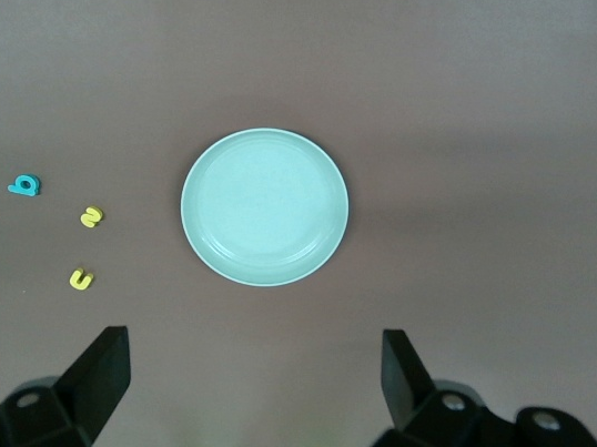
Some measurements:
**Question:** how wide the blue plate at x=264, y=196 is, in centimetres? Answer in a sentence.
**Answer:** The blue plate at x=264, y=196 is approximately 19.7 cm in width.

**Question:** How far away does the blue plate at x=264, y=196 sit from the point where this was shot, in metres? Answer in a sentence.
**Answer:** The camera sees the blue plate at x=264, y=196 at a depth of 0.527 m.

